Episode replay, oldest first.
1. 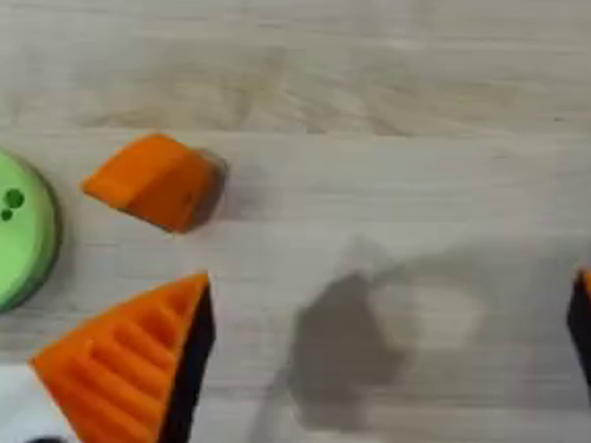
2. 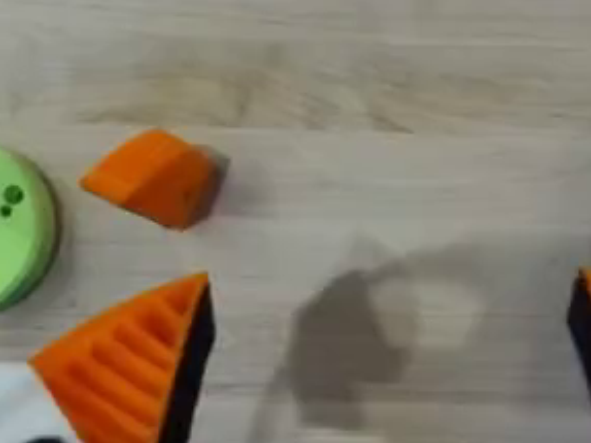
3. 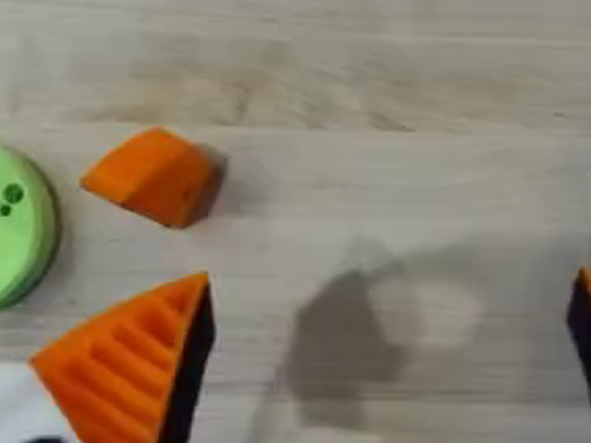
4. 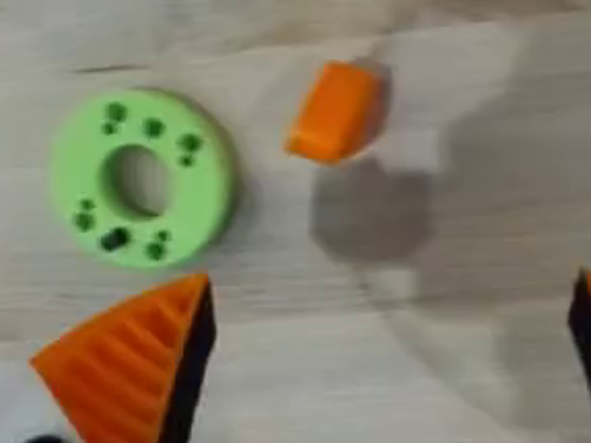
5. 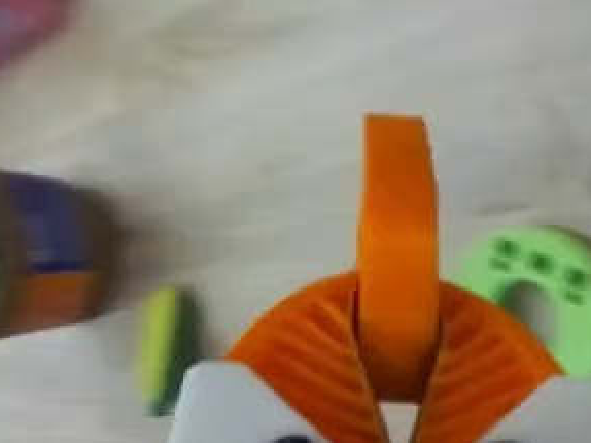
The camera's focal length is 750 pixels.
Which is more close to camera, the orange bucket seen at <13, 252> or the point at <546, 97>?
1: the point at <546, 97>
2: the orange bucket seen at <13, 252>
1

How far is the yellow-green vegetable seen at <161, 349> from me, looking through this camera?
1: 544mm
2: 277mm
1

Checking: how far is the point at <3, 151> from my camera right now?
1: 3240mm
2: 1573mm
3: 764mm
3

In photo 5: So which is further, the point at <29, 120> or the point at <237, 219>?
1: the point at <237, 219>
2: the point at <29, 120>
2

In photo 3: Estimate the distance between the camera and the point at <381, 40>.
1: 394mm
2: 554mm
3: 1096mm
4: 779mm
1

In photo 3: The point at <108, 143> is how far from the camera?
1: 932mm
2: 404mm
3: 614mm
2

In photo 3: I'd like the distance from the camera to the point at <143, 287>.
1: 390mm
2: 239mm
1

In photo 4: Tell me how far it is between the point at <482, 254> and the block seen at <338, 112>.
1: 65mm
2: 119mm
2

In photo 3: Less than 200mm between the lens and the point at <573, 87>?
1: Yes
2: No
2

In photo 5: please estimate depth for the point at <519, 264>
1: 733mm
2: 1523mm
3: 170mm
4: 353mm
4

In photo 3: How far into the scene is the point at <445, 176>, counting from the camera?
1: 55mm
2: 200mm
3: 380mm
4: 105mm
3

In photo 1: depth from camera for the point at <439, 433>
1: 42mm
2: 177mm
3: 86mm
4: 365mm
4

